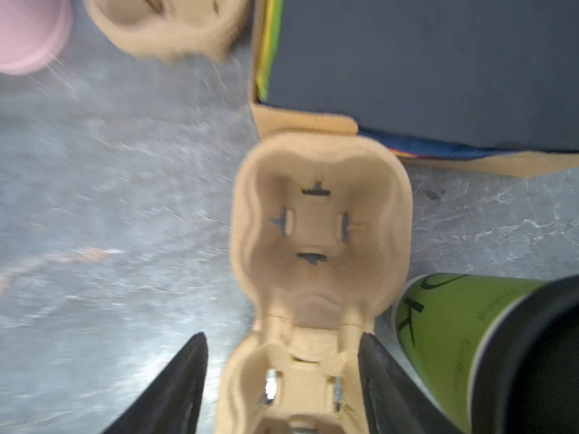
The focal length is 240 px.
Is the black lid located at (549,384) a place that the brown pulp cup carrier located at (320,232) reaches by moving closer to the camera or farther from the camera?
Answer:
closer
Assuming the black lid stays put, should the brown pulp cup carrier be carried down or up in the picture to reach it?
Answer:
down
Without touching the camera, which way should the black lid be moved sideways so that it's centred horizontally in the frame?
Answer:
left
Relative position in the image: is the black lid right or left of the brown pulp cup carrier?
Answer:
right
